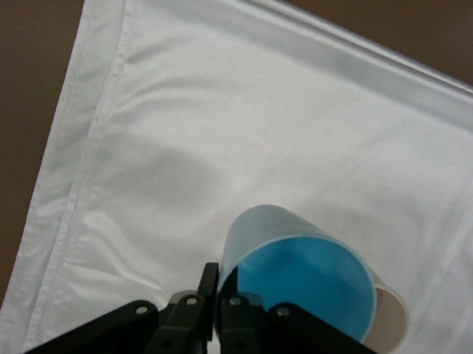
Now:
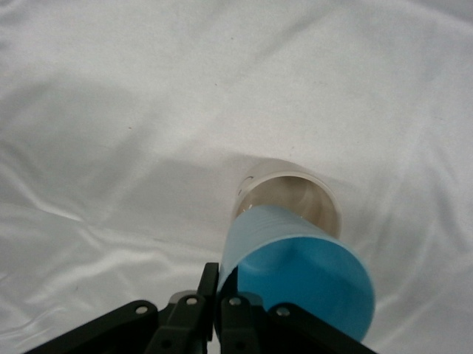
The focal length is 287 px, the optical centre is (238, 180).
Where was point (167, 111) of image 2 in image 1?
[250, 202]
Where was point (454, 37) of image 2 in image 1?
out of view
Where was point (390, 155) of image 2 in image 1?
[438, 251]
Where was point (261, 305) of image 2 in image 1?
on the gripper
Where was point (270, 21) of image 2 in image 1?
[349, 136]
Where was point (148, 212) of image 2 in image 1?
hidden
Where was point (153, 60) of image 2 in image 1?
[244, 160]
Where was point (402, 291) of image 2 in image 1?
out of view
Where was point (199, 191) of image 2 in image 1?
hidden
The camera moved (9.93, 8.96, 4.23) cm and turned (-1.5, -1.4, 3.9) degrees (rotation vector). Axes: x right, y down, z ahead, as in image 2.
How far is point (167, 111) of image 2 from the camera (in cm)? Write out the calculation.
Same point in image 1: (250, 202)
Lens distortion: small
Corrected for the turn = (250, 202) rotated by (1.5, 1.4, -3.9) degrees = (258, 193)
Parallax in x = 258 - 167 = 91 px
Pixels from centre = 258 - 238 = 20 px
Depth = (focal length × move right - pixels from centre × move ahead) / parallax = (287 × 9.93 - 20 × 4.23) / 91 = (2849.91 - 84.6) / 91 = 2765.31 / 91 = 30.4 cm
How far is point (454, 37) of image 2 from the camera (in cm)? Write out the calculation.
Same point in image 1: out of view, so can't triangulate
Depth by eye ≈ 28.2 cm
